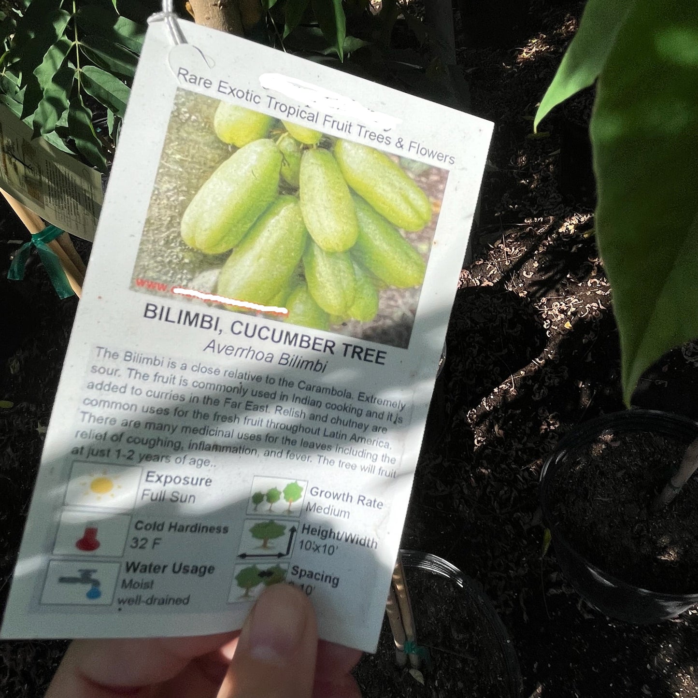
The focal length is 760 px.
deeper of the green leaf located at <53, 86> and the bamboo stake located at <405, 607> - The bamboo stake.
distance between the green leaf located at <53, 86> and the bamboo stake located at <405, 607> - 22.8 inches.
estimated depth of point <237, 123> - 17.4 inches.
